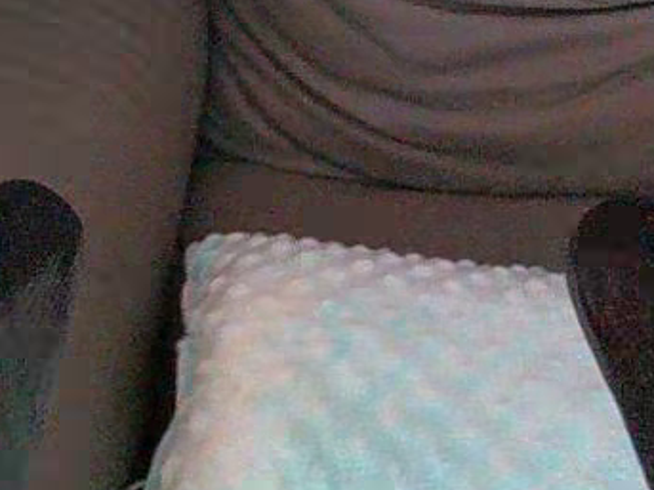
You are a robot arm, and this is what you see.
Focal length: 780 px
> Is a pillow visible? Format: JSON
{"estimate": true}
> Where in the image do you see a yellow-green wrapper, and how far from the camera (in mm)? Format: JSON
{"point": null, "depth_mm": null}
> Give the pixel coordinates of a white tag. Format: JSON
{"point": null}
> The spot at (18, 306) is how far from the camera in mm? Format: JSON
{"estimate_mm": 78}
